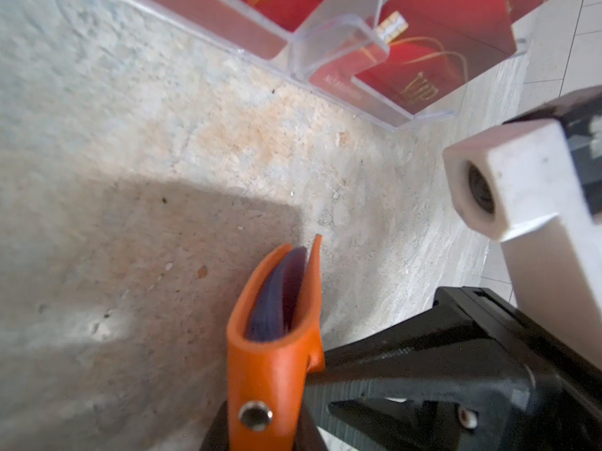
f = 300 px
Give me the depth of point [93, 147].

The depth is 62 millimeters.

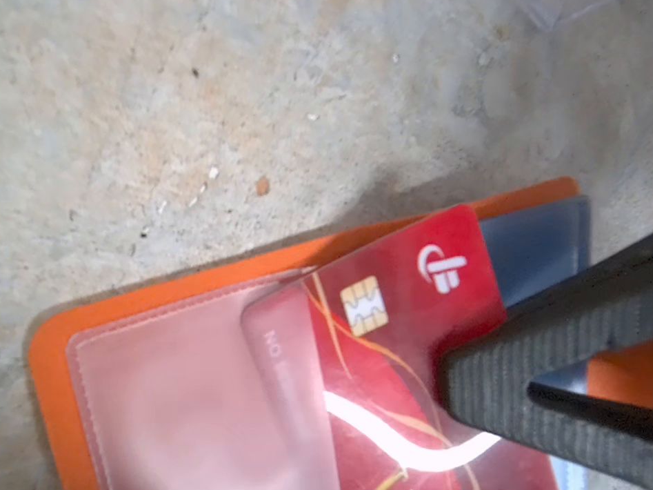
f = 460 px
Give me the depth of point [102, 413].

The depth is 75 millimeters.

